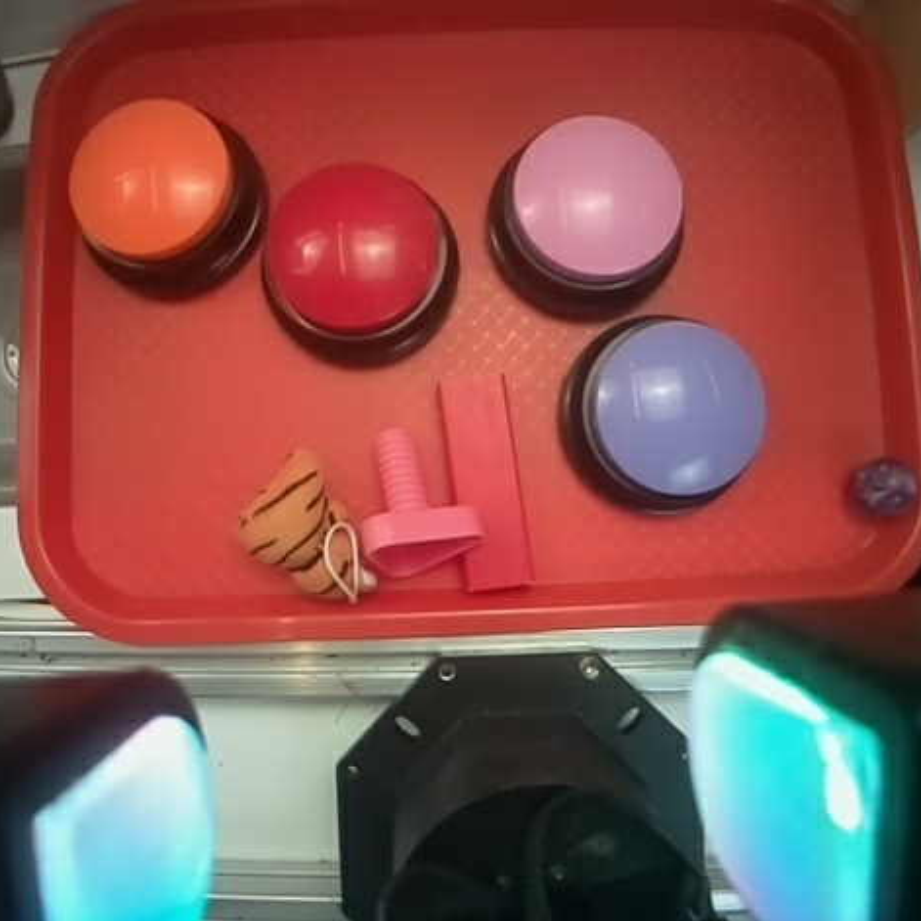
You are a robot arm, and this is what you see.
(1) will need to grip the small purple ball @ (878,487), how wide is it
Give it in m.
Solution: 0.03 meters.
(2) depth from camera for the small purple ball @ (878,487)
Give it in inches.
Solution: 11 inches.
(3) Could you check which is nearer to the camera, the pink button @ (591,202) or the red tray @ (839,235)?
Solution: The pink button.
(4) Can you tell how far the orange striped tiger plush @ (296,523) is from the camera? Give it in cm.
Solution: 24 centimeters.
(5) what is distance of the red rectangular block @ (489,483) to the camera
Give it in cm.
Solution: 27 centimeters.
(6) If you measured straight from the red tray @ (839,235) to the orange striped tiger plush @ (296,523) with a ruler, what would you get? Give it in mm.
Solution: 279 millimeters.
